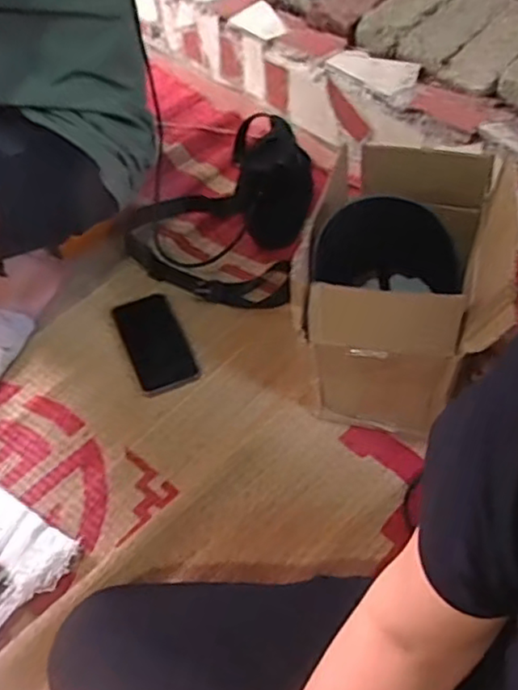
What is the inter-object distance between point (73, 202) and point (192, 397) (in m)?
0.266

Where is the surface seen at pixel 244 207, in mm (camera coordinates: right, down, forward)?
(-21, -200, 932)

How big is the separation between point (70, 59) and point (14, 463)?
45.3 centimetres

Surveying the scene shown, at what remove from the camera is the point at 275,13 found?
3.509ft

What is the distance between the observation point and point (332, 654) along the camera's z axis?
0.423 m

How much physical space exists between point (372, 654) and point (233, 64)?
101.9 centimetres

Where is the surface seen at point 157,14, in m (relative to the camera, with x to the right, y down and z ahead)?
(-0.189, -0.617, 1.218)

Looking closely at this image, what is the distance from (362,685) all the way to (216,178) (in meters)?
0.798

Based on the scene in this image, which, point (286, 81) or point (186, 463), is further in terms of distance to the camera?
point (286, 81)

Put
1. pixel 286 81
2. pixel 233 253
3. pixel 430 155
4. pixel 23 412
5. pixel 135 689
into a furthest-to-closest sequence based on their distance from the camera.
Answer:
pixel 286 81
pixel 233 253
pixel 23 412
pixel 430 155
pixel 135 689

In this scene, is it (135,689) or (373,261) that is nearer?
(135,689)

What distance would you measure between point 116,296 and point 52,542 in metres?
0.352

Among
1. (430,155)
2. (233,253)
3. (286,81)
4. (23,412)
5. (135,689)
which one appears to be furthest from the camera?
(286,81)

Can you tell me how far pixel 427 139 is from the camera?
90.5 cm

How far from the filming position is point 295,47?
103.6 cm

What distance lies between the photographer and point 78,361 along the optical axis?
2.680ft

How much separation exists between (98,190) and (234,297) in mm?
222

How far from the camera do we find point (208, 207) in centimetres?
93.4

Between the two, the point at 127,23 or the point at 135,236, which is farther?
the point at 135,236

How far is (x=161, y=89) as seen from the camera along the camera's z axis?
3.933ft

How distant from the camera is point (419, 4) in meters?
1.016

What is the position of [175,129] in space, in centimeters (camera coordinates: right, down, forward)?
(-13.9, -36.1, 108.5)

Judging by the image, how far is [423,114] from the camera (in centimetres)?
89.8
